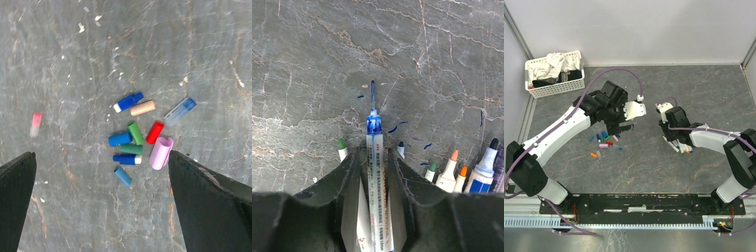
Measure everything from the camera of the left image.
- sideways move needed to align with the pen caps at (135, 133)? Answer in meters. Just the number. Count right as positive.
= 0.044
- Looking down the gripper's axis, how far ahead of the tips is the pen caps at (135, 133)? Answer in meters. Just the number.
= 0.105
